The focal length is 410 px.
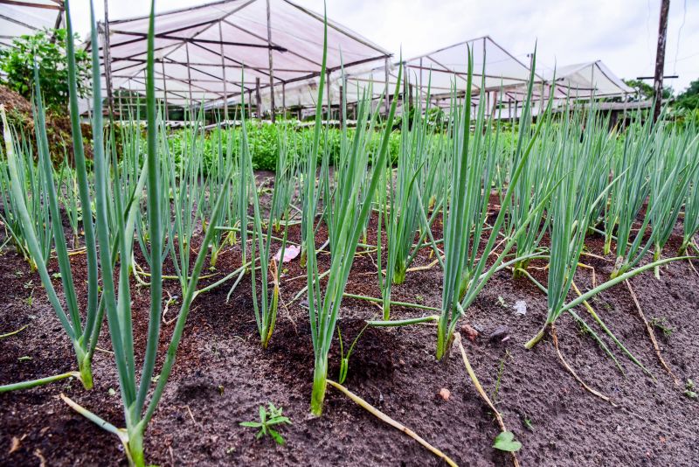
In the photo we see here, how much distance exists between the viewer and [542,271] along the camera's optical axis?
1.12 m

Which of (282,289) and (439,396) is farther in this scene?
(282,289)

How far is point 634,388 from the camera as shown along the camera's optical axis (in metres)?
0.79

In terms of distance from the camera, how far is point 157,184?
32cm

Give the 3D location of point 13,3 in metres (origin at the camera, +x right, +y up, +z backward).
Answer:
(-3.63, 2.49, -4.44)

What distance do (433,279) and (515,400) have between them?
403mm

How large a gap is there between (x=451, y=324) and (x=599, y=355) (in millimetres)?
415

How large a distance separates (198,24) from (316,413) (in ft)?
25.2

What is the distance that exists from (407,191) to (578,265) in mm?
731

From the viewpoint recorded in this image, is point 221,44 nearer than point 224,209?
No

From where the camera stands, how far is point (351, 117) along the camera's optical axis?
10055mm

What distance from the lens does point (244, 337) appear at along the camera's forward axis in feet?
2.50

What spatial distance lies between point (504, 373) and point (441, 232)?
75 centimetres

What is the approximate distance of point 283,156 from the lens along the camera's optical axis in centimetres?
109

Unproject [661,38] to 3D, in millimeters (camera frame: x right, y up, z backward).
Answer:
(3220, 2013, -4238)

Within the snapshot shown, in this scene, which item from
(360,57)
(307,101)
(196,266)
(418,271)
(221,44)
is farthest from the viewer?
(307,101)

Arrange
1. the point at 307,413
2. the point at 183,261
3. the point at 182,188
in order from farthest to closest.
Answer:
the point at 182,188 > the point at 183,261 > the point at 307,413

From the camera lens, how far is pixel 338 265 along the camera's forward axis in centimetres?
50

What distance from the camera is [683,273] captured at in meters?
1.27

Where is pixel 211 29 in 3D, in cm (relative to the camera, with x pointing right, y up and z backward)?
(-246, 365, -735)

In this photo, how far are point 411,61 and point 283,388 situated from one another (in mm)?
11075

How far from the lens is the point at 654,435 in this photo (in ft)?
2.27

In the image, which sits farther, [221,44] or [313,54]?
[313,54]
